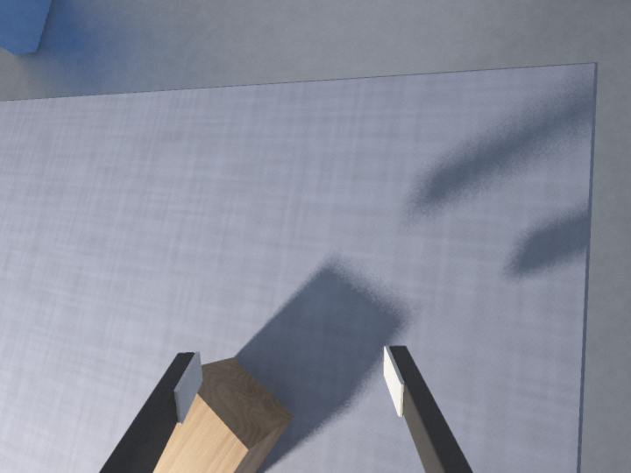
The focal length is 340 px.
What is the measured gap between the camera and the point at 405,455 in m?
0.165

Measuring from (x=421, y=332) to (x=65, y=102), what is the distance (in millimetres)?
349

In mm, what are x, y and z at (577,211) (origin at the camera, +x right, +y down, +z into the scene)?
(123, -12, 161)

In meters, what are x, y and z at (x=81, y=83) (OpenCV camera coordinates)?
(-1.110, -0.724, 1.627)

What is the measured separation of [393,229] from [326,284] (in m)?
0.048

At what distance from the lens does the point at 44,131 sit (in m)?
0.307

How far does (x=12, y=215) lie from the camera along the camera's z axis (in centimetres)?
29.9

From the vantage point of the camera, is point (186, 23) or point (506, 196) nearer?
point (506, 196)

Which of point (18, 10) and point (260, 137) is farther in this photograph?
point (18, 10)

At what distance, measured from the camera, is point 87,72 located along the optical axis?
1629mm

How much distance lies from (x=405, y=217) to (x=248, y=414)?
127 millimetres

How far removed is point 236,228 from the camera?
8.70 inches

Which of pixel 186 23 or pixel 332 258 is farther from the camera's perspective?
pixel 186 23

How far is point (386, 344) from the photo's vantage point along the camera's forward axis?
17.8 cm

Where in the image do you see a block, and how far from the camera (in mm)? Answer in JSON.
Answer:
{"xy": [225, 424], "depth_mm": 147}

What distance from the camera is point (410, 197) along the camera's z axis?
0.617ft

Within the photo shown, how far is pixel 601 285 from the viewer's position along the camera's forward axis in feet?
2.688

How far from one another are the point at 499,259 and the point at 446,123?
0.079 metres
